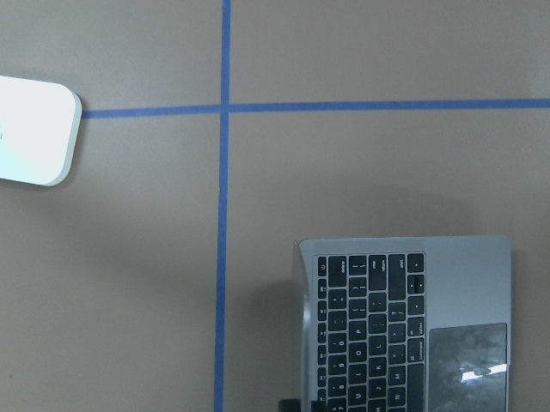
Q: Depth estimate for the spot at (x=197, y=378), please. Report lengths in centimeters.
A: about 43 centimeters
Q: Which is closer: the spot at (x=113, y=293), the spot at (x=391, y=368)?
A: the spot at (x=391, y=368)
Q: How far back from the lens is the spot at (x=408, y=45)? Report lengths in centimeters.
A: about 44 centimeters
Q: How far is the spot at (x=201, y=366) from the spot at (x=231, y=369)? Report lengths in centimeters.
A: about 3 centimeters
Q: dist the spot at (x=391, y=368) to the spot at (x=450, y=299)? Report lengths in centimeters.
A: about 8 centimeters
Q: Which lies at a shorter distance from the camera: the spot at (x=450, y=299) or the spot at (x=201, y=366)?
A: the spot at (x=450, y=299)
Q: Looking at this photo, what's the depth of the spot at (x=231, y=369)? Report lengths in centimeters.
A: about 43 centimeters
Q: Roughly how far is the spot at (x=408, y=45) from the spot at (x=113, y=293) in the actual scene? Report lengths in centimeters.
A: about 43 centimeters
